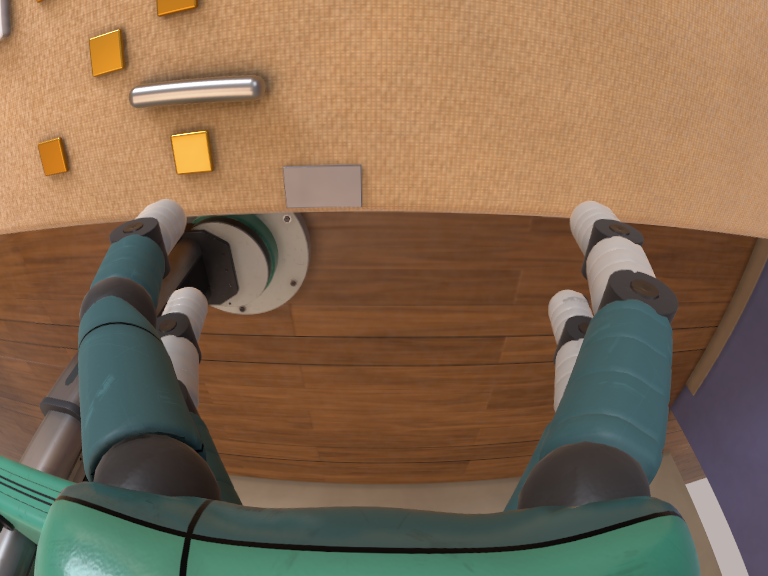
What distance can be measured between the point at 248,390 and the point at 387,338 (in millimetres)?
648

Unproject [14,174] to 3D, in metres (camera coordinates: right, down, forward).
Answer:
(-0.437, -0.134, 0.313)

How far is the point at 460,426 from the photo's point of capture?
66.53 inches

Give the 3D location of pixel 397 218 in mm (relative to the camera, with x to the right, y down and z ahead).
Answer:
(39, -201, 1138)

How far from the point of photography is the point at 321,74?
0.948ft

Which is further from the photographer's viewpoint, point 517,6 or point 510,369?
point 510,369

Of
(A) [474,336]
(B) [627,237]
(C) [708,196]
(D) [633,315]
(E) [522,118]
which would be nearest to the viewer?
(D) [633,315]

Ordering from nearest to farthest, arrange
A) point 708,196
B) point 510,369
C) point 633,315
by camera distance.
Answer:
point 633,315, point 708,196, point 510,369

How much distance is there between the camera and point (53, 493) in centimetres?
29.9

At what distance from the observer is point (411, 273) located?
4.076 feet

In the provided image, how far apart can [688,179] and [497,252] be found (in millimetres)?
871

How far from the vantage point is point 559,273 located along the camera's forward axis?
4.078ft

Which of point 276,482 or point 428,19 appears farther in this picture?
point 276,482

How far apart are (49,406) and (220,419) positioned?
1271 mm

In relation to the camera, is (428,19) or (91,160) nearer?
(428,19)

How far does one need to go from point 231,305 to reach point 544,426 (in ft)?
4.88

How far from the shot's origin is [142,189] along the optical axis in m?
0.34

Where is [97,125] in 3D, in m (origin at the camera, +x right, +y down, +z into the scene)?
(-0.281, -0.159, 0.297)

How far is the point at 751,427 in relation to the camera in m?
1.11

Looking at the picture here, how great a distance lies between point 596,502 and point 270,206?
0.36 metres

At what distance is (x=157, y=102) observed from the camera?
274 mm

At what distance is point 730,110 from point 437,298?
3.472ft

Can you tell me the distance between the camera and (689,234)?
114.7cm
